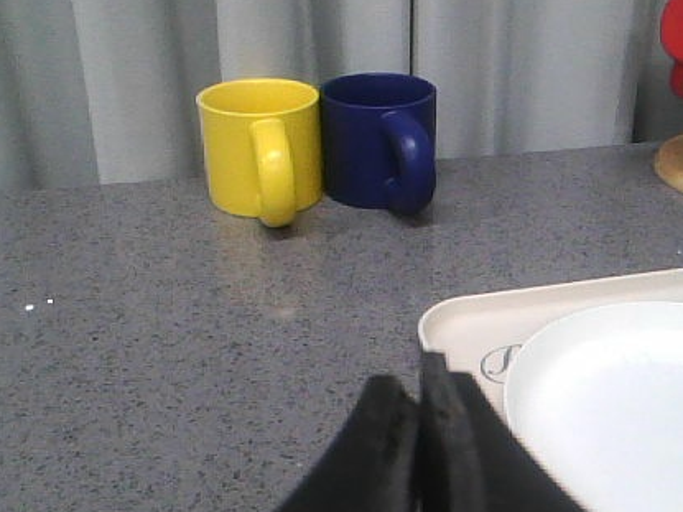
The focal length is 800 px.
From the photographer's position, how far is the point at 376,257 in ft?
1.772

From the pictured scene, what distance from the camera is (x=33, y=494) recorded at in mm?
368

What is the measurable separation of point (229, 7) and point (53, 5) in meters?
0.131

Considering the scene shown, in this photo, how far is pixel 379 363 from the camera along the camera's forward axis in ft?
1.434

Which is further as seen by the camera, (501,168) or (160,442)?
(501,168)

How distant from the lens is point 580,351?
0.423 m

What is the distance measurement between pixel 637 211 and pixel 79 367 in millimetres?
392

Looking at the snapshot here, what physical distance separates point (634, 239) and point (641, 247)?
0.038 ft

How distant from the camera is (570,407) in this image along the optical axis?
1.288 feet

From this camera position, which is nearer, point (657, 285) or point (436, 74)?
point (657, 285)

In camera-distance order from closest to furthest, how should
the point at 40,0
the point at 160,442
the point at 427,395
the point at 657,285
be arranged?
the point at 427,395, the point at 160,442, the point at 657,285, the point at 40,0

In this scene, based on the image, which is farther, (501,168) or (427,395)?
(501,168)

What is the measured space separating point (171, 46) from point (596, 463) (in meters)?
0.456

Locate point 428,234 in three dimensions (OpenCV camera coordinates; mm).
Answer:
(61, -15, 566)

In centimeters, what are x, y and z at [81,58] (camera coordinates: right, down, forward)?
(-19.5, -15.0, 63.3)

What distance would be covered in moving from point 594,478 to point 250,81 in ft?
1.356

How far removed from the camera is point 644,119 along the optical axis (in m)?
0.708

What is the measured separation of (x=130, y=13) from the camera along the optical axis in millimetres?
614

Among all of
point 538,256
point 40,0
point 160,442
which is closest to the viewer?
point 160,442

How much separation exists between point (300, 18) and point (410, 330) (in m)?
0.302

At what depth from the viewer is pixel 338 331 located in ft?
1.526

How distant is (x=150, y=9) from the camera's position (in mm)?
620

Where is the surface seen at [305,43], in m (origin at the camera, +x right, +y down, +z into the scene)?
(-0.029, -0.171, 0.654)
